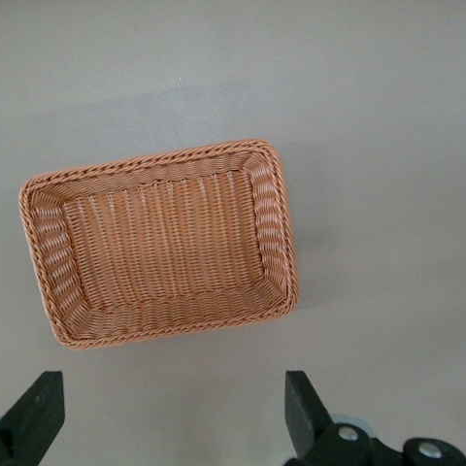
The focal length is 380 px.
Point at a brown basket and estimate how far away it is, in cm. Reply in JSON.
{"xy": [171, 243], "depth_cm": 55.4}
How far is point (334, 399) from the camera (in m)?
0.60
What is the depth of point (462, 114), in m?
0.53
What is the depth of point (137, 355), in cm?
58.3
